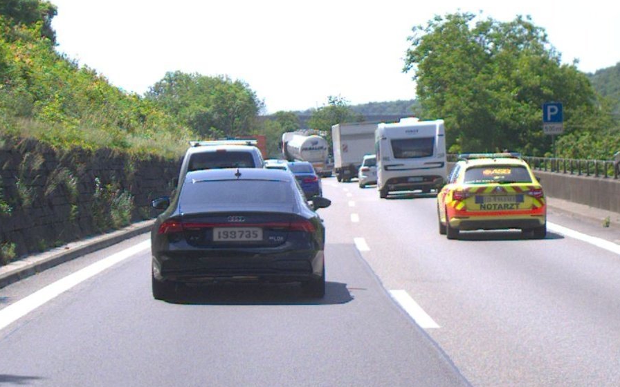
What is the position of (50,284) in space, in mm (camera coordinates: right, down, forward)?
(-3119, 1089, 28397)

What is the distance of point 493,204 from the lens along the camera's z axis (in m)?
41.7

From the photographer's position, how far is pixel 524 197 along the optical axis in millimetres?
41901

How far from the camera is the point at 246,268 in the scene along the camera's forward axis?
24254 mm

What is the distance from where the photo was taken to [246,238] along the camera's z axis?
2445cm

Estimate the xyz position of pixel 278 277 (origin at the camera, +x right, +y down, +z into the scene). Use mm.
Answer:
(-324, 857, 24358)

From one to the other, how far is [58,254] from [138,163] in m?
20.7

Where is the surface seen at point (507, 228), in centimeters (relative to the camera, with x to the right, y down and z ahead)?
(349, 61, 4221)

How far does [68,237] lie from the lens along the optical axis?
123 feet

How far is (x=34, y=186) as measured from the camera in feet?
120

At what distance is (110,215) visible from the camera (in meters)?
45.5

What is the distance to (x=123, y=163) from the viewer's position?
51.7m

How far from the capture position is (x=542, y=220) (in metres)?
42.1
